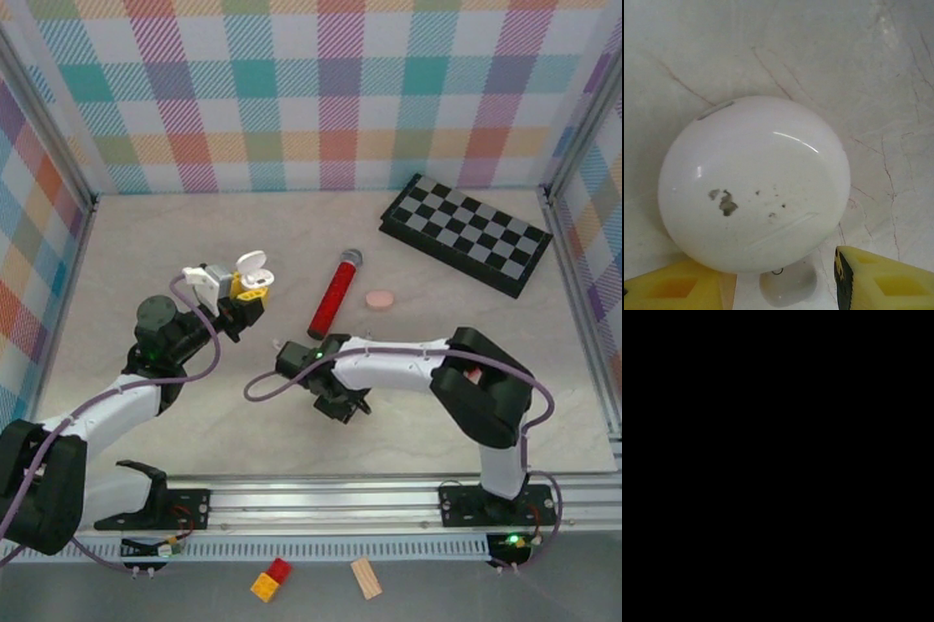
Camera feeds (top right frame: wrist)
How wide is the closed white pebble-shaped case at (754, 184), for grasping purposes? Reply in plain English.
Close to 4.7 centimeters.
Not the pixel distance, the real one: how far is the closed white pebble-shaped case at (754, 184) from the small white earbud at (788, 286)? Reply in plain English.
The distance is about 6.8 centimeters.
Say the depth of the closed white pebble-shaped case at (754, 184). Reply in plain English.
Roughly 6.0 centimeters from the viewpoint.
